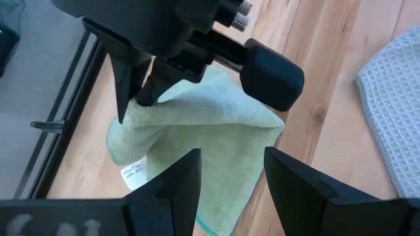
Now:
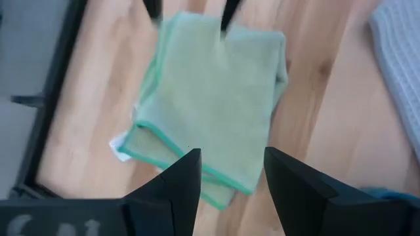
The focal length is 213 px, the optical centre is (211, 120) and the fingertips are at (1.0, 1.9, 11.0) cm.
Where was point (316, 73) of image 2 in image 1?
[311, 120]
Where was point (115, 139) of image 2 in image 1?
[126, 169]
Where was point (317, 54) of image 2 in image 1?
[312, 104]
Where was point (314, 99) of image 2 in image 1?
[309, 143]
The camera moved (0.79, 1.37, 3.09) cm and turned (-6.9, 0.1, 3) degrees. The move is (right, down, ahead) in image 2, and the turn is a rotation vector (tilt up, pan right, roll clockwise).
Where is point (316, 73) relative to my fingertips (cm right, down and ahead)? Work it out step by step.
In image 1: (311, 120)
Lens distortion: small
Corrected for the turn = (311, 120) rotated by (6.9, -0.1, -3) degrees = (311, 89)
Parallax in y = 89 - 73 = 16 px
Pixels from centre = 89 - 120 = -31 px
Depth = (focal length * move down - pixels from centre * move ahead) / parallax = (213 * 1.37 - (-31) * 3.09) / 16 = (291.81 - (-95.79)) / 16 = 387.6 / 16 = 24.2 cm
Right of the camera = (x - centre x) * depth / focal length = (316 - 211) * 24.2 / 213 = 11.9 cm
Down from the camera = (y - centre y) * depth / focal length = (73 - 120) * 24.2 / 213 = -5.3 cm
From the fingertips = (right, down, depth) - fingertips = (11.9, -5.3, 24.2) - (1.0, 1.9, 11.0) = (10.9, -7.2, 13.2) cm
Between the fingers? no
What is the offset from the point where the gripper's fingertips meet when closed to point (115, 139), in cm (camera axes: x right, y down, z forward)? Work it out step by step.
In image 1: (126, 169)
Lens distortion: small
Corrected for the turn = (126, 169) rotated by (6.9, -0.1, -3) degrees = (129, 147)
Parallax in x = 129 - 115 = 14 px
Pixels from centre = 129 - 211 = -82 px
Depth = (focal length * move right - pixels from centre * move ahead) / parallax = (213 * 0.79 - (-82) * 3.09) / 14 = (168.27 - (-253.38)) / 14 = 421.65 / 14 = 30.1 cm
Right of the camera ≈ -13.8 cm
Down from the camera ≈ 2.8 cm
From the fingertips = (right, down, depth) - fingertips = (-13.8, 2.8, 30.1) - (1.0, 1.9, 11.0) = (-14.8, 0.9, 19.1) cm
Between the fingers? no
